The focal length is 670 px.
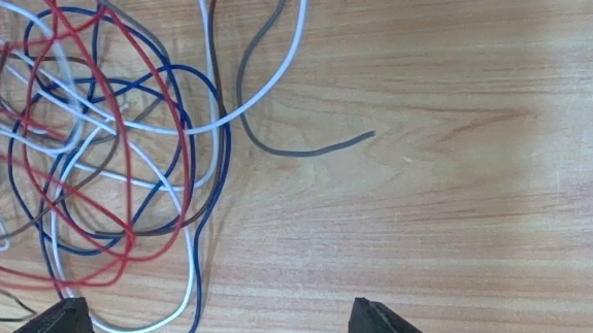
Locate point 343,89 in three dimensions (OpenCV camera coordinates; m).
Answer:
(0.016, -0.027, 0.248)

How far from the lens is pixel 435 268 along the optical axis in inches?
9.80

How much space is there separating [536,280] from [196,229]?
0.13 metres

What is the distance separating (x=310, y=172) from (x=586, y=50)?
3.90 inches

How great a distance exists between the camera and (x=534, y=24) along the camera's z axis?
0.23 metres

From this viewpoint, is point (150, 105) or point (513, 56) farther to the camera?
point (150, 105)

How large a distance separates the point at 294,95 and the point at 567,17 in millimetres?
93

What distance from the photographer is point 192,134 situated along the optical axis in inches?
10.60

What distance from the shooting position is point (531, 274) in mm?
239

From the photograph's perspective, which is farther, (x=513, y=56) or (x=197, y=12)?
(x=197, y=12)

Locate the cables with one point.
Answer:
(66, 113)

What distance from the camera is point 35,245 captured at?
0.30 meters

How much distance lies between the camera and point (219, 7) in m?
0.26

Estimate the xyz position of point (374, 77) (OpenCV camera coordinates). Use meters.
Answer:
(0.027, -0.031, 0.245)

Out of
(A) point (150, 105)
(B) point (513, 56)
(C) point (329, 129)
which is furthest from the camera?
(A) point (150, 105)

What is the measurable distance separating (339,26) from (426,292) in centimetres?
10.2

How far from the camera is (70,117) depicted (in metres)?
0.28

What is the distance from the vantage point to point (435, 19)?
0.24 m
